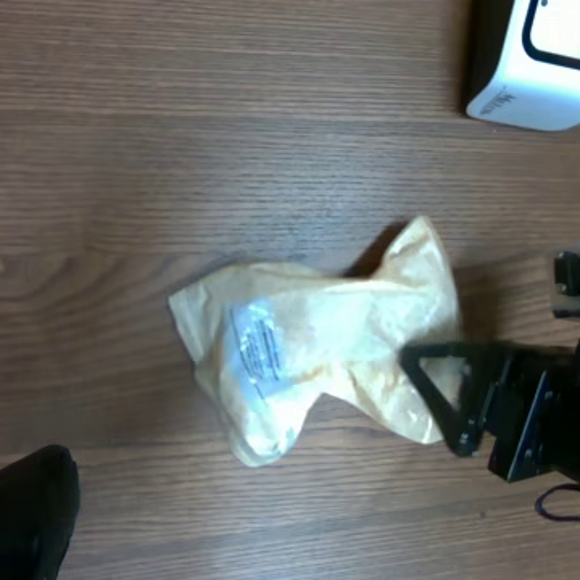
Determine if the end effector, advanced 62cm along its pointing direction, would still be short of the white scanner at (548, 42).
no
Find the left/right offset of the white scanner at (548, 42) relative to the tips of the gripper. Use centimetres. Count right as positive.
+12.6
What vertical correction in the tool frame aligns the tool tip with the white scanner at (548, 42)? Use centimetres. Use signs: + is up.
+6.9
